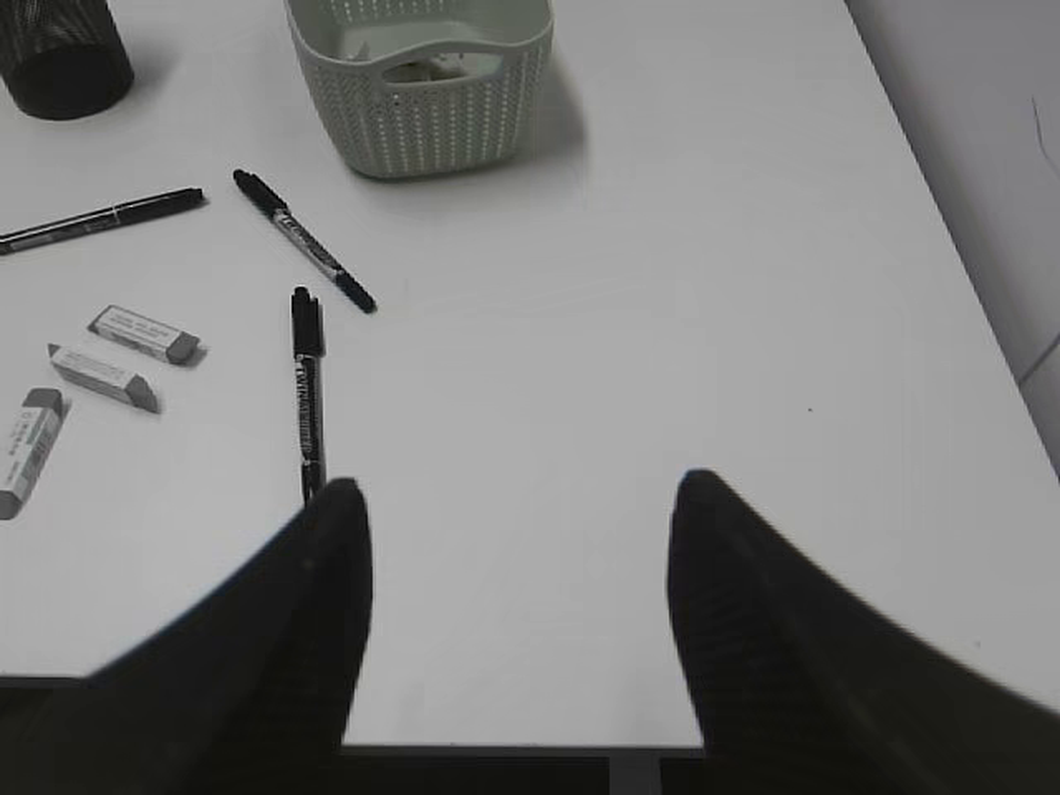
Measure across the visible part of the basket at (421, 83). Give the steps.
Actual size: about 13.1 cm
Opposite edges: (310, 89), (537, 89)
Apparent size = 537 - 310 = 227 px
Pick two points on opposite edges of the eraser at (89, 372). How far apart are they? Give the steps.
Actual size: about 5.5 cm
Opposite edges: (51, 358), (156, 398)
Apparent size = sqrt((156 - 51)^2 + (398 - 358)^2) = 112 px
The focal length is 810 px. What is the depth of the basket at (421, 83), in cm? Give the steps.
Distance from the camera = focal length * actual size / apparent size = 810 * 13.1 / 227 = 46.7 cm
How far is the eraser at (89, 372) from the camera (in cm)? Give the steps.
Distance from the camera = focal length * actual size / apparent size = 810 * 5.5 / 112 = 39.8 cm
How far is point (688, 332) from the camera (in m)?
0.449
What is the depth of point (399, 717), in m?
0.324
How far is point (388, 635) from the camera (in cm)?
34.3
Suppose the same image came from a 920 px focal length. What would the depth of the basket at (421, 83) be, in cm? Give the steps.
Distance from the camera = focal length * actual size / apparent size = 920 * 13.1 / 227 = 53.1 cm
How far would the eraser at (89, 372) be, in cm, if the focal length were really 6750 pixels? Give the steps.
Distance from the camera = focal length * actual size / apparent size = 6750 * 5.5 / 112 = 331.5 cm
